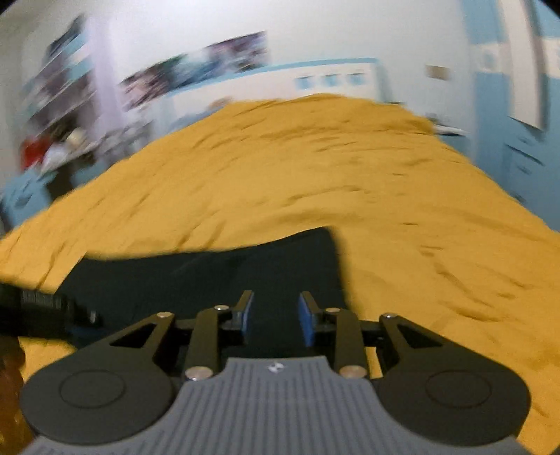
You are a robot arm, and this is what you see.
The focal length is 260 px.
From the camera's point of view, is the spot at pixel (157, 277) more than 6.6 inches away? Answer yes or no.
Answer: Yes.
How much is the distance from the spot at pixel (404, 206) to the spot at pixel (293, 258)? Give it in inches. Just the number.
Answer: 8.7
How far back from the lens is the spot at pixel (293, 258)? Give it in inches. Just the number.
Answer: 12.3
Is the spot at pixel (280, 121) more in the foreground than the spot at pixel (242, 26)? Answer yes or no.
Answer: Yes.
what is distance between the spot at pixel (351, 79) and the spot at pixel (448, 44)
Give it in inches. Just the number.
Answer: 32.9
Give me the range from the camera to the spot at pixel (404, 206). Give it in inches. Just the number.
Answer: 15.7
